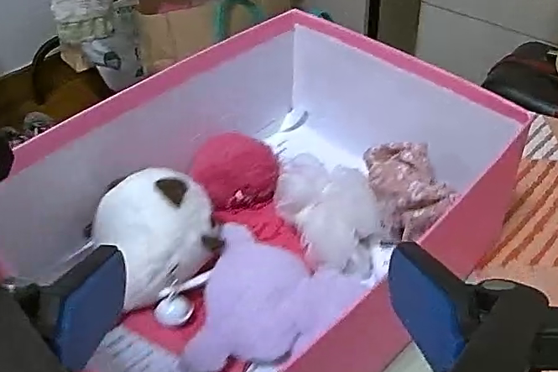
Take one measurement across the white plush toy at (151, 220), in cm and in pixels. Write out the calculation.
Real span ~ 7.1 cm
Endpoints: (129, 175), (181, 282)
Span in pixels = sqrt((181 - 129)**2 + (282 - 175)**2) = 119 px
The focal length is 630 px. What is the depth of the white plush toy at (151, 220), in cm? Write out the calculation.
Distance from the camera = focal length * real span / span in pixels = 630 * 7.1 / 119 = 37.6 cm
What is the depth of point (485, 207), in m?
0.349
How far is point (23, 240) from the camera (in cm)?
36.7
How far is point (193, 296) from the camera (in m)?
0.373
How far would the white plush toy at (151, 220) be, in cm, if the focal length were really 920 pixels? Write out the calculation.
Distance from the camera = focal length * real span / span in pixels = 920 * 7.1 / 119 = 54.9 cm
